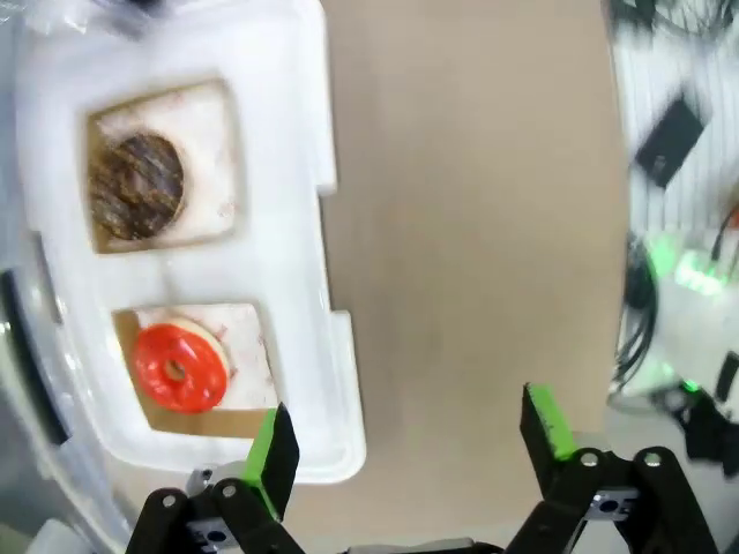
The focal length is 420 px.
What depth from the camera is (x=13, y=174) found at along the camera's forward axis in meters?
0.303

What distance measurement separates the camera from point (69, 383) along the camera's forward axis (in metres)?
0.372

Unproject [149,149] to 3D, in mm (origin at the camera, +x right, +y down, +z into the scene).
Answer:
(-171, -104, 286)

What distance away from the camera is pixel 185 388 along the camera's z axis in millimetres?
333

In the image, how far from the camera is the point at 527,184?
31.0 centimetres

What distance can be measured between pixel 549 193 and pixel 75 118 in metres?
0.420

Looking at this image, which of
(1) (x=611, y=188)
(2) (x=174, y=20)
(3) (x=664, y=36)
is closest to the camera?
(2) (x=174, y=20)

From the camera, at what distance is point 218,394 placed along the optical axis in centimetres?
33.7

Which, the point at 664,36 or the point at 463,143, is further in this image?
the point at 664,36

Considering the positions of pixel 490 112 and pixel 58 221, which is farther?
pixel 58 221

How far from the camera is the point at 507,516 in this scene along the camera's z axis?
426 mm

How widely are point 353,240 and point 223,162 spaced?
12.1 cm

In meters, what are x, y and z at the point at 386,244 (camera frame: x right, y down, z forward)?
(0.014, -0.030, 0.327)

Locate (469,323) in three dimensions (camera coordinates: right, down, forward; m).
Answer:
(0.085, 0.034, 0.346)

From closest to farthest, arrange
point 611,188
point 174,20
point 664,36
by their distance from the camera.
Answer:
point 174,20
point 611,188
point 664,36

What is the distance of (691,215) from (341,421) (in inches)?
20.22

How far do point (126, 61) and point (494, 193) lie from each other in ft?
1.081

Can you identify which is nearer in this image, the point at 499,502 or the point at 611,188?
the point at 611,188

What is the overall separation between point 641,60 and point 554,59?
247mm

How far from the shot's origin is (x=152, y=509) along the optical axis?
0.084 metres

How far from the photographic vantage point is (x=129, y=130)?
0.298m

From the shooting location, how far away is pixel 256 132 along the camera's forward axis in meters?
0.299

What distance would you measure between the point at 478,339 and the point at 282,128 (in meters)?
0.236
